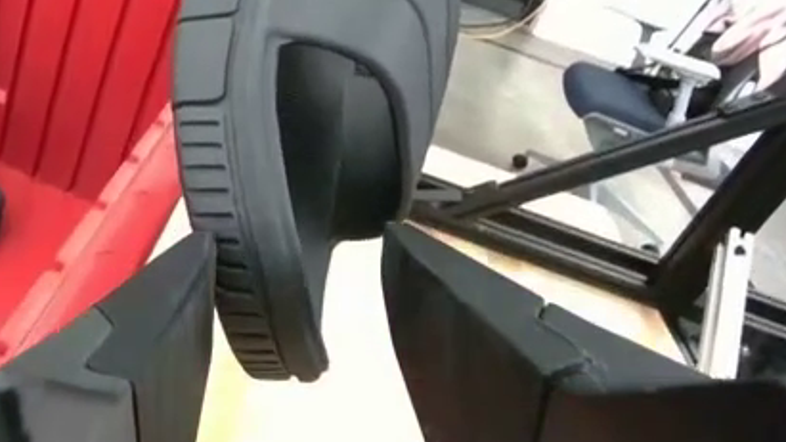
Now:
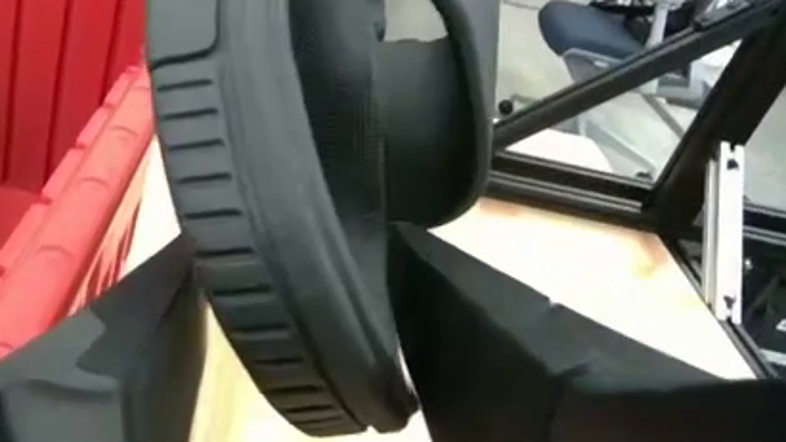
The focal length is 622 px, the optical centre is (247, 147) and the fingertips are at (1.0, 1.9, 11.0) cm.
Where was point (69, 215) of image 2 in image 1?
[124, 222]
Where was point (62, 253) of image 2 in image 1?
[116, 256]
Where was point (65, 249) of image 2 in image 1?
[119, 253]
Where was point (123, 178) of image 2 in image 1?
[172, 193]
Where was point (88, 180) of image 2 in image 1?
[142, 192]
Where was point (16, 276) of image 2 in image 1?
[73, 275]
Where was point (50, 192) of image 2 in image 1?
[107, 198]
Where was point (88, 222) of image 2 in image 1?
[141, 230]
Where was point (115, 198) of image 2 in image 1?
[166, 210]
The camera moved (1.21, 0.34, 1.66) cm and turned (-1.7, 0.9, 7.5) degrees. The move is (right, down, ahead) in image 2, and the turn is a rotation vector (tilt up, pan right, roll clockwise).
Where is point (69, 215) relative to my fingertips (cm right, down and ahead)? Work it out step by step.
Same point in image 1: (124, 222)
Lens distortion: small
Without the rotation = (124, 222) rotated by (1.7, -0.9, -7.5) degrees = (124, 220)
Shift in x = 124 - 69 = 55 px
Pixels from centre = 124 - 247 = -123 px
Depth = (focal length * move right - pixels from centre * move ahead) / shift = (622 * 1.21 - (-123) * 1.66) / 55 = (752.62 - (-204.18)) / 55 = 956.8 / 55 = 17.4 cm
Right of the camera = (x - centre x) * depth / focal length = (69 - 247) * 17.4 / 622 = -5.0 cm
Down from the camera = (y - centre y) * depth / focal length = (215 - 147) * 17.4 / 622 = 1.9 cm
From the fingertips = (right, down, depth) - fingertips = (-5.0, 1.9, 17.4) - (1.0, 1.9, 11.0) = (-6.0, 0.0, 6.4) cm
Would closing now pinch that exact spot? no
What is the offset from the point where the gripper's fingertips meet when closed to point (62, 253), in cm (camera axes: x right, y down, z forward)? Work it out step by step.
Same point in image 1: (116, 256)
Lens distortion: small
Without the rotation = (116, 256) rotated by (1.7, -0.9, -7.5) degrees = (121, 254)
Shift in x = 121 - 62 = 59 px
Pixels from centre = 121 - 247 = -126 px
Depth = (focal length * move right - pixels from centre * move ahead) / shift = (622 * 1.21 - (-126) * 1.66) / 59 = (752.62 - (-209.16)) / 59 = 961.78 / 59 = 16.3 cm
Right of the camera = (x - centre x) * depth / focal length = (62 - 247) * 16.3 / 622 = -4.8 cm
Down from the camera = (y - centre y) * depth / focal length = (253 - 147) * 16.3 / 622 = 2.8 cm
From the fingertips = (right, down, depth) - fingertips = (-4.8, 2.8, 16.3) - (1.0, 1.9, 11.0) = (-5.8, 0.9, 5.3) cm
Would closing now pinch that exact spot? no
